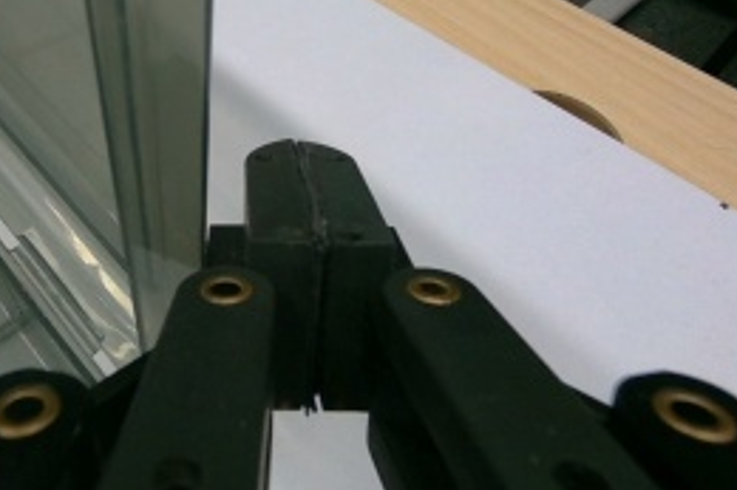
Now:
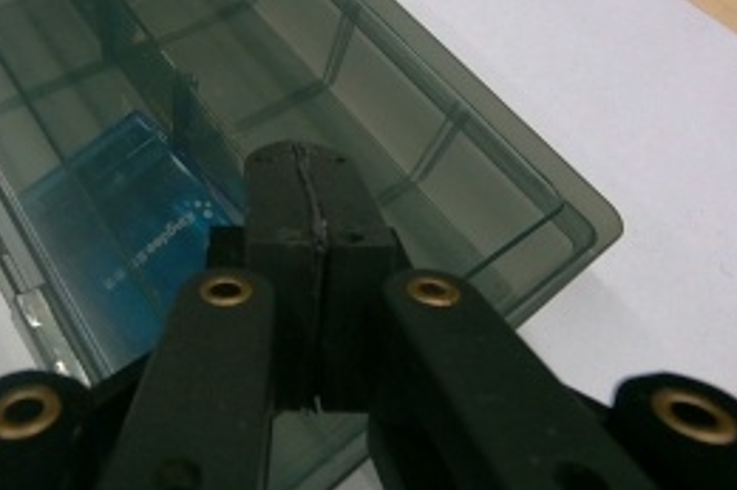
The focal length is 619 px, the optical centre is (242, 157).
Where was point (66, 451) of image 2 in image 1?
on the gripper
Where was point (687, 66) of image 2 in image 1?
[422, 110]
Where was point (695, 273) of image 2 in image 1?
hidden
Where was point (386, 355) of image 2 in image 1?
on the gripper
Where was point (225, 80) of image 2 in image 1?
out of view
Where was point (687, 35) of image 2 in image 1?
[427, 72]
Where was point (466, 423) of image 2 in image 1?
on the gripper
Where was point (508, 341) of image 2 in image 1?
on the gripper
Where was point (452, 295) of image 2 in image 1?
on the gripper
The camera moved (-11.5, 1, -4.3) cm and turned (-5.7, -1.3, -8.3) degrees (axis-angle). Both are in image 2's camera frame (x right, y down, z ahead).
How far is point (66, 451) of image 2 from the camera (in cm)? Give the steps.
In image 1: it moves with the camera, so can't triangulate
Estimated depth ~ 5.3 cm
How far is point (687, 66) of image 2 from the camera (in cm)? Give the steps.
In image 1: (422, 110)
Lens distortion: small
With the camera's turn undone = (422, 110) rotated by (5.7, 1.3, 8.3) degrees = (449, 75)
Disparity in x = 449 - 687 = -238 px
Pixels from centre = 449 - 242 = 207 px
Depth = (focal length * move right - pixels from centre * move ahead) / disparity = (619 * (-11.5) - 207 * (-4.3)) / (-238) = (-7118.5 - (-890.1)) / (-238) = -6228.4 / (-238) = 26.2 cm
